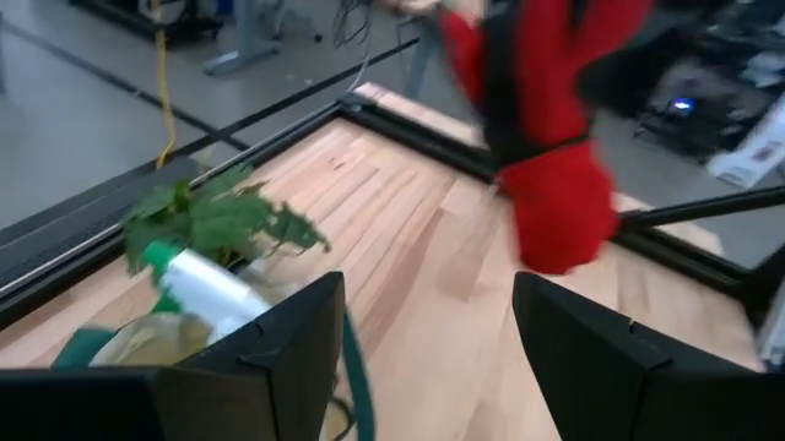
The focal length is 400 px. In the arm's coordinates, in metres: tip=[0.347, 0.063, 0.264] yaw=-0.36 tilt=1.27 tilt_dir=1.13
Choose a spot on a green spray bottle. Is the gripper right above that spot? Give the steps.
Green spray bottle: pixel (201, 284)
Spot straight below the gripper: below the image
Offset right in the image ≈ -0.093 m
Offset up in the image ≈ 0.074 m
Image right, in the arm's axes = (cos(yaw), sin(yaw)) = (cos(-0.36), sin(-0.36)) = (0.936, -0.352)
Image up, in the arm's axes = (-sin(yaw), cos(yaw)) = (0.352, 0.936)
Move = offset right * image right + offset up * image up = -0.093 * (0.936, -0.352) + 0.074 * (0.352, 0.936) = (-0.061, 0.102) m
New position = tip + move = (0.347, 0.063) + (-0.061, 0.102) = (0.286, 0.165) m
Length of the move = sqrt((-0.061)^2 + 0.102^2) = 0.119 m
Lined up (within 0.02 m)? 0.119 >= 0.02, so no
